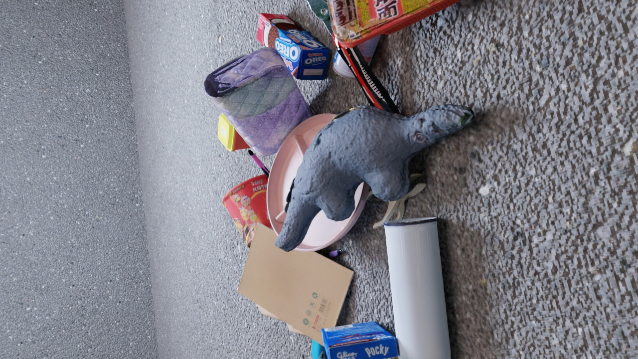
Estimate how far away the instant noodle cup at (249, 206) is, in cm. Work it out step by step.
Endpoints: (243, 181), (270, 227)
True size ≈ 10.7 cm
Apparent size = √((270 − 243)² + (227 − 181)²) = 53 px
Focal length ≈ 460 px
Depth = focal length × true size ÷ apparent size = 460 × 10.7 ÷ 53 = 92.9 cm
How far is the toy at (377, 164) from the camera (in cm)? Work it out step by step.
Endpoints: (286, 203), (474, 113)
True size ≈ 28.0 cm
Apparent size = √((474 − 286)² + (203 − 113)²) = 208 px
Depth = focal length × true size ÷ apparent size = 460 × 28.0 ÷ 208 = 61.9 cm
